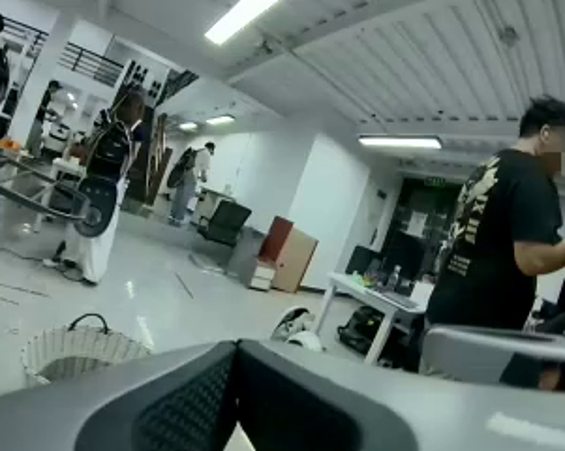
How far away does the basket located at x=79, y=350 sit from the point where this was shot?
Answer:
81.4 centimetres.
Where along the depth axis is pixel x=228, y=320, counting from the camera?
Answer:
242.8 centimetres.
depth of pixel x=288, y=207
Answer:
409.0 centimetres.
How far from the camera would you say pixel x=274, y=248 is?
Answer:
397.5 centimetres.
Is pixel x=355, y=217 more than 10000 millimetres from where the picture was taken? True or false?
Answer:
False.
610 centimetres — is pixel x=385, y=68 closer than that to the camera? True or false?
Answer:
True.
